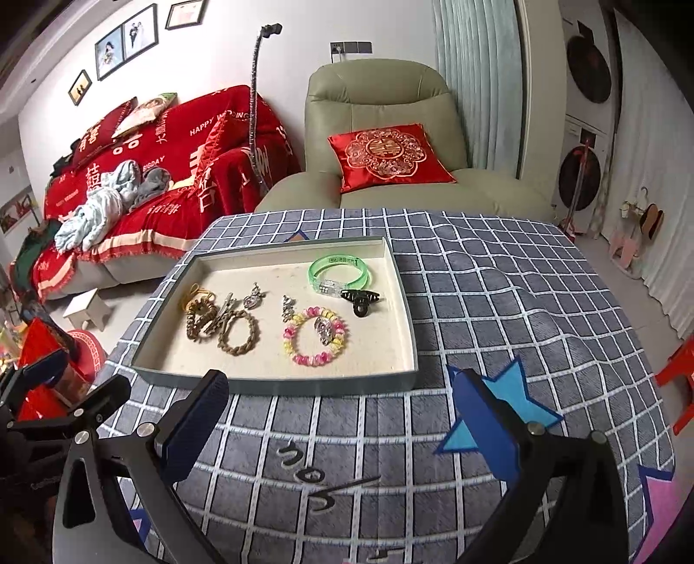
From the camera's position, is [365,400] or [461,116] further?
[461,116]

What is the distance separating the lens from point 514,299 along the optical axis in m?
0.283

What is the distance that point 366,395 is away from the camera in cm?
22.2

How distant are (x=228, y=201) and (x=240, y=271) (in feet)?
2.066

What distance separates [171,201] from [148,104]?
3.098 feet

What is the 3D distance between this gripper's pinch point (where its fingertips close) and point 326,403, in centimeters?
10.8

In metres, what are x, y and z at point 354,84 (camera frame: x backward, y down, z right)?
(-0.969, -0.999, 0.068)

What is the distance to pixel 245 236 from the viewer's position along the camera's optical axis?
1.524 feet

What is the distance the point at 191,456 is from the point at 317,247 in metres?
0.318

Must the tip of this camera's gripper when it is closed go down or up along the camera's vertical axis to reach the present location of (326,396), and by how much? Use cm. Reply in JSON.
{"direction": "down", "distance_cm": 5.2}

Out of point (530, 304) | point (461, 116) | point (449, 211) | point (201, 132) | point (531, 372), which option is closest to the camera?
point (531, 372)

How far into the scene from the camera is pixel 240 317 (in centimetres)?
30.1

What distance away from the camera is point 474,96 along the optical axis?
0.899 metres

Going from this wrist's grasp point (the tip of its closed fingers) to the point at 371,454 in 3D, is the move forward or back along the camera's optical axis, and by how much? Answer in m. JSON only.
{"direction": "forward", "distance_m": 0.052}

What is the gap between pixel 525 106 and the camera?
2.360 ft

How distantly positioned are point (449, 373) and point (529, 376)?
9.0 centimetres

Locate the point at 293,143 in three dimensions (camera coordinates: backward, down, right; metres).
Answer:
(-1.484, -0.970, -0.292)

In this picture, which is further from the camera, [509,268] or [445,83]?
[445,83]

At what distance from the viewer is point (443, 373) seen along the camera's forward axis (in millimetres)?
230

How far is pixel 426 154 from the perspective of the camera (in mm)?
880

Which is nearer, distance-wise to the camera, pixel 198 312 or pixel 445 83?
pixel 198 312

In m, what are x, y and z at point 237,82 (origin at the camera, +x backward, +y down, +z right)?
(-1.205, -1.374, -0.659)

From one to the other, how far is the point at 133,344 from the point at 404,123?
1.267 m

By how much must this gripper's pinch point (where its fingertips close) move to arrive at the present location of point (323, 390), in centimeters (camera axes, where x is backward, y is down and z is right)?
(-8.5, 4.2, -1.5)

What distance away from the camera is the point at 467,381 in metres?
0.093

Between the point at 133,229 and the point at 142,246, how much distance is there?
0.384 ft

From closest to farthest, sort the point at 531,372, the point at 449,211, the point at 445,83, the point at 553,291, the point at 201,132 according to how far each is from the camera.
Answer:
the point at 531,372, the point at 553,291, the point at 449,211, the point at 445,83, the point at 201,132
